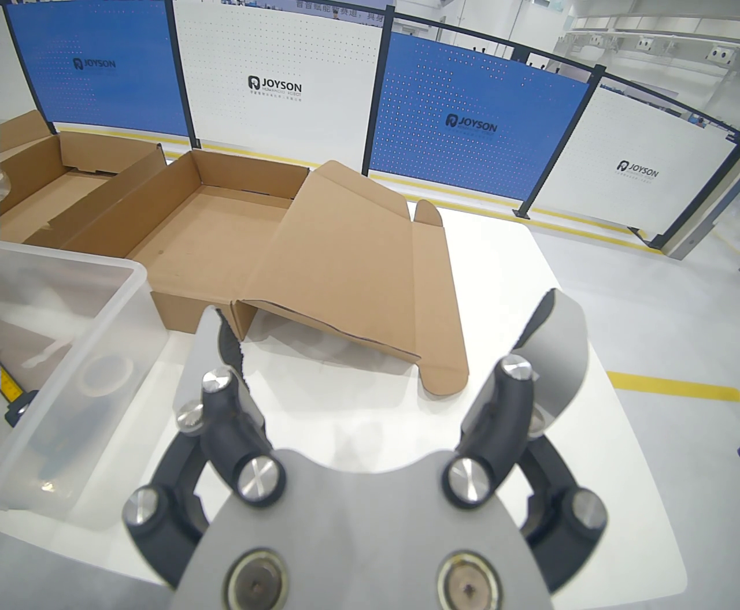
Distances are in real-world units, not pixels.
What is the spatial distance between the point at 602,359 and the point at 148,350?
182.1 centimetres

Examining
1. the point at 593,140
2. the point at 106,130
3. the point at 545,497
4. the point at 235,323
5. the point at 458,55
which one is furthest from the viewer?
the point at 106,130

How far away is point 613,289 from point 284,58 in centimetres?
276.4

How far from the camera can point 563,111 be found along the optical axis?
74.33 inches

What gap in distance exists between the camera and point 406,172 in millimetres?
2342

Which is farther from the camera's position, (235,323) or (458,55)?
(458,55)

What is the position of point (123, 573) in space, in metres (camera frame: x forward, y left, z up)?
(0.169, 0.175, -0.200)

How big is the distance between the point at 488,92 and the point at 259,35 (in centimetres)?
161.9

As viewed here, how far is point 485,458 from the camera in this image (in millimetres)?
64

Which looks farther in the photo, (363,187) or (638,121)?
(638,121)

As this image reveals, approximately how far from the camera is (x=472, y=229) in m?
0.551

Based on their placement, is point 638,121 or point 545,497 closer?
point 545,497

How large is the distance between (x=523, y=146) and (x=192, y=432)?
264.2 centimetres

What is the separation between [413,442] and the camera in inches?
10.47

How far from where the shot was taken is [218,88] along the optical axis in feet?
6.584

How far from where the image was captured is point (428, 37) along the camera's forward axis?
5.796ft

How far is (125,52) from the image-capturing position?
1.835m

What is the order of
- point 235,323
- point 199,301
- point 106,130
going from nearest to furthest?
point 199,301 < point 235,323 < point 106,130

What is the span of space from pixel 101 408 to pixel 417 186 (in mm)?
2507

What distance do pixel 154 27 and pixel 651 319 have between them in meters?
3.873

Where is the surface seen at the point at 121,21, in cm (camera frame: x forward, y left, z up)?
(168.9, 176.0, 192.7)

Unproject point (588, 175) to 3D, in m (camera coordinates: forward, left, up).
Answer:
(2.149, -1.766, 0.953)

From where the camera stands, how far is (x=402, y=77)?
1.873 meters
